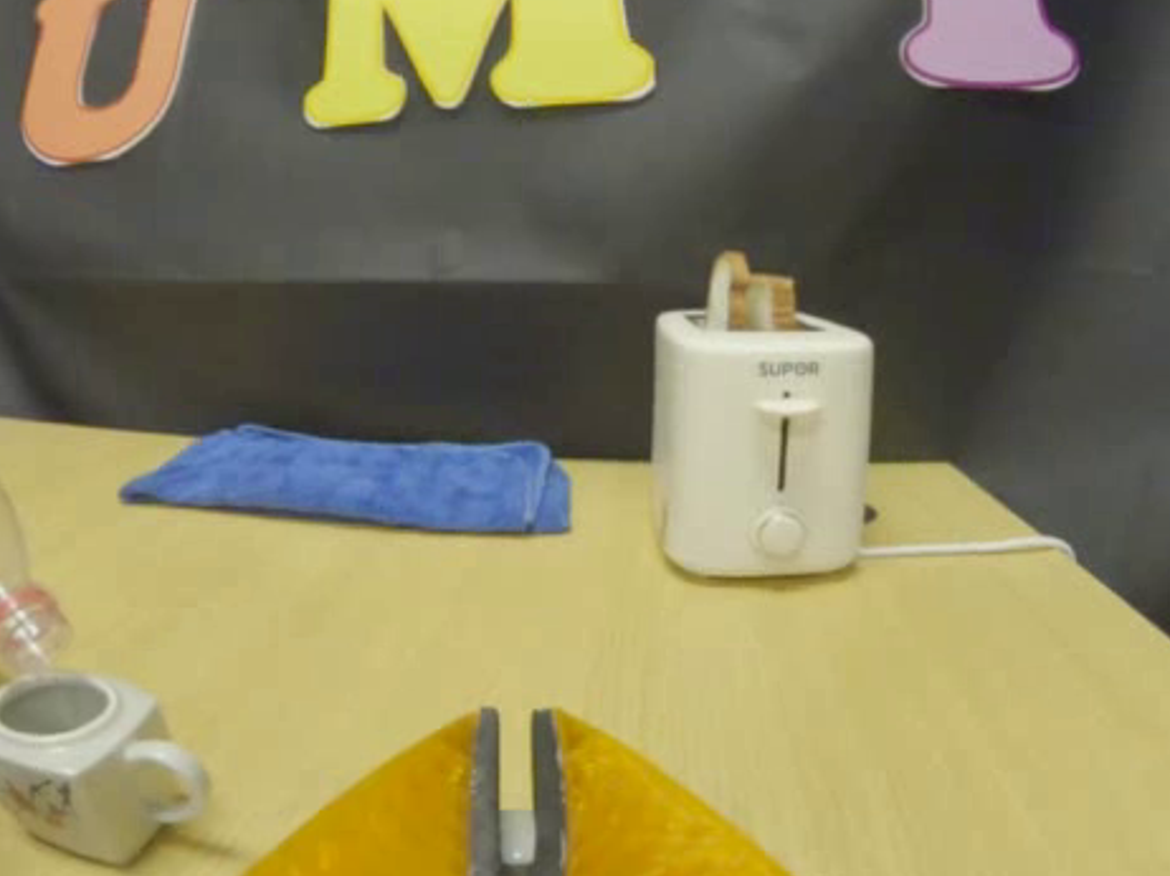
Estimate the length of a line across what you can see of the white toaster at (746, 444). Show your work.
True size ≈ 13.0 cm
Endpoints: (654, 441), (867, 449)
Apparent size = √((867 - 654)² + (449 - 441)²) = 213 px
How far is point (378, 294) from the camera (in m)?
0.804
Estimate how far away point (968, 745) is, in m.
0.289
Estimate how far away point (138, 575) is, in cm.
50.3
